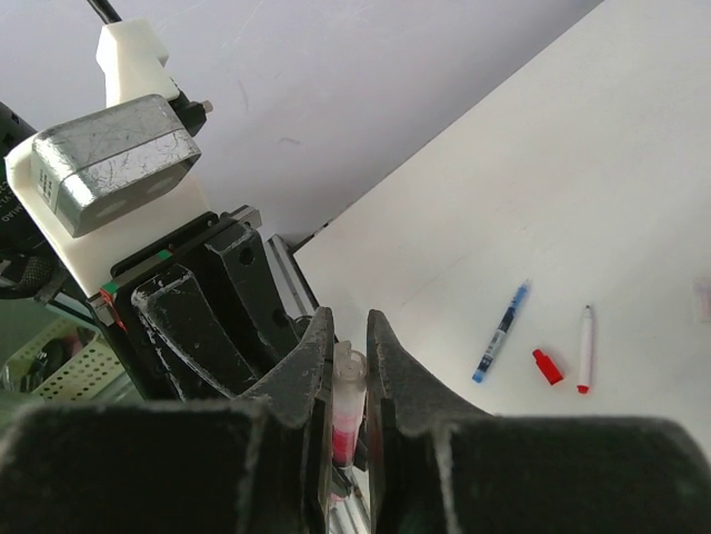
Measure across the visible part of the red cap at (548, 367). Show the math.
Actual size ≈ 3.6 cm
Edge pixels: (535, 349), (559, 382)
Size in the image = √((559 - 535)² + (382 - 349)²) = 41 px
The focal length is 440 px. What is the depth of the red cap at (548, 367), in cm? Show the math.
Depth = focal length × actual size / size in the image = 440 × 3.6 / 41 = 38.6 cm
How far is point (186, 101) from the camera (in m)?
0.154
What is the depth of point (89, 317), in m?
0.671
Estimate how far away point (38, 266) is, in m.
0.216
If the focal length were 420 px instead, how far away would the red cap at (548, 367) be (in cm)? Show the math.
Depth = focal length × actual size / size in the image = 420 × 3.6 / 41 = 36.9 cm
